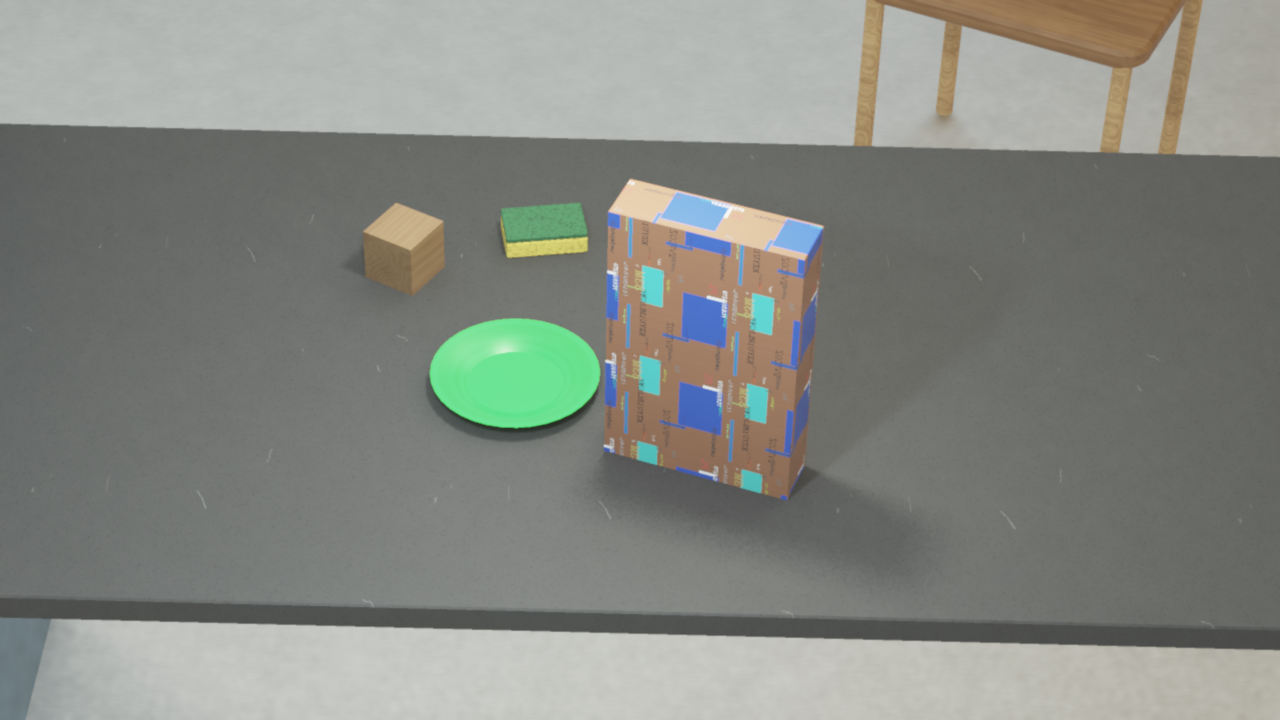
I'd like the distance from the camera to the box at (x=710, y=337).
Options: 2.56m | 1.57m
2.56m
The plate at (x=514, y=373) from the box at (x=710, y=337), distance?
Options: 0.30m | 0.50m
0.30m
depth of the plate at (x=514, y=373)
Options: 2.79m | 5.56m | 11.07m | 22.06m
2.79m
